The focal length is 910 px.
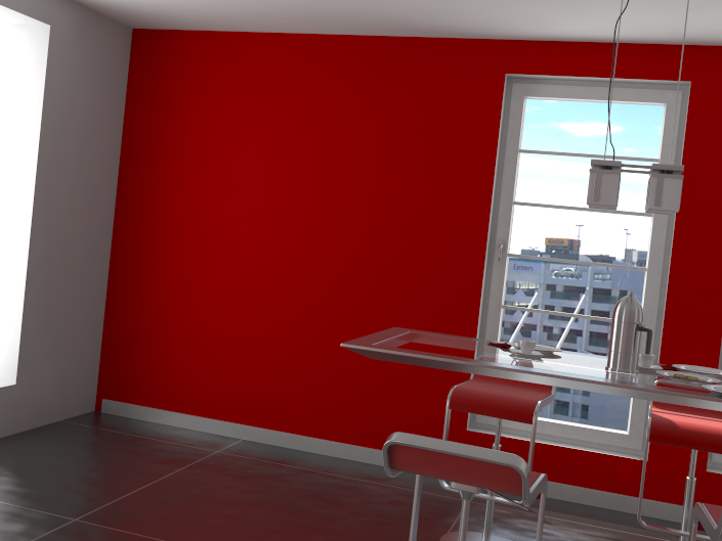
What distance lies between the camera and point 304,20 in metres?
5.31

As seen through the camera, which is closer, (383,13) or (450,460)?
(450,460)

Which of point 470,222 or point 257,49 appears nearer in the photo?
point 470,222

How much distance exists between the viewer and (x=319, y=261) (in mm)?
5646

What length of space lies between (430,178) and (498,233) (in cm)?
52

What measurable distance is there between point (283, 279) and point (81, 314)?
1341 mm

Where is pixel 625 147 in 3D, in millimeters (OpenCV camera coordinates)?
(1504, -703, 5276)

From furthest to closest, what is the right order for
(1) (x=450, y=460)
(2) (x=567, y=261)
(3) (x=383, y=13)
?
(2) (x=567, y=261)
(3) (x=383, y=13)
(1) (x=450, y=460)

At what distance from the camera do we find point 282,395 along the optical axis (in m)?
5.73

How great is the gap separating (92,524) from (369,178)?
2630 mm

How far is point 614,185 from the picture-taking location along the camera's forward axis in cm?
318

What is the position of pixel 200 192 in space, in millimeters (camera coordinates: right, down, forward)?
(-1049, -508, 5862)

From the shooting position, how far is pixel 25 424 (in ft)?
17.5

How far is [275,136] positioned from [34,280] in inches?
67.9

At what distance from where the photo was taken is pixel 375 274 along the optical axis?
555 centimetres

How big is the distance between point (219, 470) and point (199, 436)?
2.52ft

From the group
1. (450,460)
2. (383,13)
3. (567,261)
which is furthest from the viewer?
(567,261)

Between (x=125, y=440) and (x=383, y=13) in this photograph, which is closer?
(x=383, y=13)

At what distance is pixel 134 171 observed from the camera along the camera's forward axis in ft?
19.6

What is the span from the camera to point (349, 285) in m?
5.60

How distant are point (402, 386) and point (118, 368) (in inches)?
77.0

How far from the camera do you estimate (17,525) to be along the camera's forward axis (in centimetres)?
381

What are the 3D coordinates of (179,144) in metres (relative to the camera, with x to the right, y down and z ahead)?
(-1.19, -0.83, 5.89)
